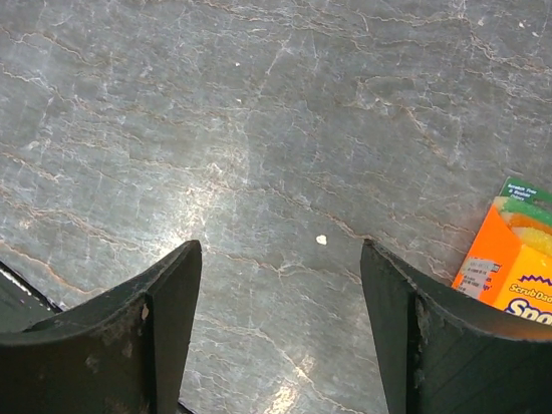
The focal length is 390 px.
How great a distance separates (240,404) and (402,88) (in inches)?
9.46

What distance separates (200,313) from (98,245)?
0.09m

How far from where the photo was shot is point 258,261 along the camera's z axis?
0.27 m

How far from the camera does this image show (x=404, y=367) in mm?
98

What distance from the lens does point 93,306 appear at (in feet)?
0.29

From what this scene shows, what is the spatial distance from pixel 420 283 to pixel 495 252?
134 millimetres

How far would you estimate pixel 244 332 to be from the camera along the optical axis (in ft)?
0.88

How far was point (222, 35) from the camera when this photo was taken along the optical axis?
277mm

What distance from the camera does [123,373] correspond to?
8.0 centimetres

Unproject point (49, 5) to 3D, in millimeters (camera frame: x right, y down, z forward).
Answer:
(-171, -153, 296)

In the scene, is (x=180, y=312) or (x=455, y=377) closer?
(x=455, y=377)

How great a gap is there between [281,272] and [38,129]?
209 mm

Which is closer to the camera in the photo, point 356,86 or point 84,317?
point 84,317

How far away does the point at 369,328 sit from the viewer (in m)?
0.26

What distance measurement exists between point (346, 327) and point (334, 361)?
2.4cm

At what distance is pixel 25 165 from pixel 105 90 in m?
0.08

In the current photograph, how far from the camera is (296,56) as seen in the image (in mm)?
270

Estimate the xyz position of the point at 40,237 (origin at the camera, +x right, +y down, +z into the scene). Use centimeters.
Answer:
(-17.3, 2.2, 29.1)

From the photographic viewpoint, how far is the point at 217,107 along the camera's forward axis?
0.28 metres

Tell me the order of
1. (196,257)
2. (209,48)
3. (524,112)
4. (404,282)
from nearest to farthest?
(404,282)
(196,257)
(524,112)
(209,48)

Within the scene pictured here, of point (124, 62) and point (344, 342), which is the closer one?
point (344, 342)

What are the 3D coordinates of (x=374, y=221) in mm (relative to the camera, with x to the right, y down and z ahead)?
(66, 9, 259)

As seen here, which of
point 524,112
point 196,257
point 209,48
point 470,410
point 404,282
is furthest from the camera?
point 209,48
